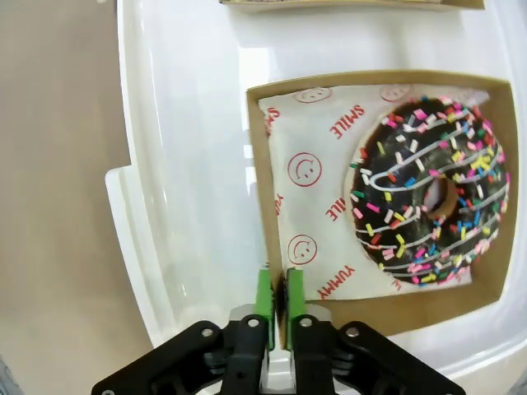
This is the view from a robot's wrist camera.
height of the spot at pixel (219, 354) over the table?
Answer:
Its height is 3.3 inches.
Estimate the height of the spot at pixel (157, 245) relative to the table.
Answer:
Its height is 1.0 inches.
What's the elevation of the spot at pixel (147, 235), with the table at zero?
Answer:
It's 1.0 inches up.
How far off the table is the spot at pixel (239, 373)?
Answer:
Its height is 3.8 inches.
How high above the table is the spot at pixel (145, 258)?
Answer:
Its height is 1.0 inches.
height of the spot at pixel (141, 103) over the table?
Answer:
Its height is 0.7 inches.
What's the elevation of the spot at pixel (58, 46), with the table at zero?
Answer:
Its height is 0.0 inches.
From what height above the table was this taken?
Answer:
The camera is at 6.4 inches.
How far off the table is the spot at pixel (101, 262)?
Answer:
Its height is 0.0 inches.
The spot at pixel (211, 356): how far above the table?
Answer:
It's 3.3 inches up.
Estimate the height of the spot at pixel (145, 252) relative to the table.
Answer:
Its height is 1.0 inches.
